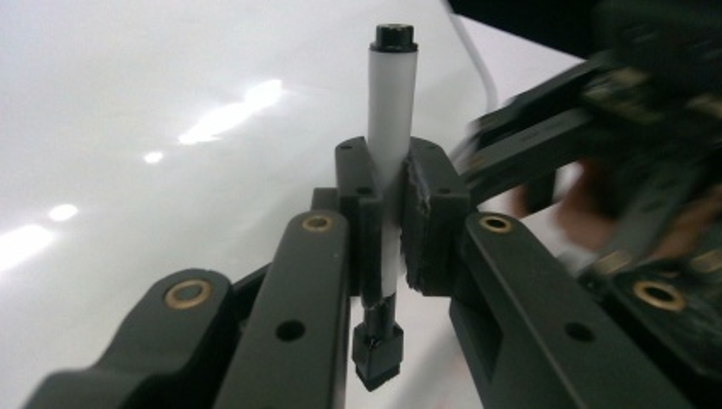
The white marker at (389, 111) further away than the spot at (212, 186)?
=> no
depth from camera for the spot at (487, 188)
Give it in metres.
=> The depth is 0.148 m.
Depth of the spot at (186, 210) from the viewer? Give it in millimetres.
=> About 263 mm.
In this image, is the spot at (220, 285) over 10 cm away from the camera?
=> no
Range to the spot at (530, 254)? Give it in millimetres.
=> Somewhere near 69 mm.
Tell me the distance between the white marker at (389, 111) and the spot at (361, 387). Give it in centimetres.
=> Looks like 16.2 cm.
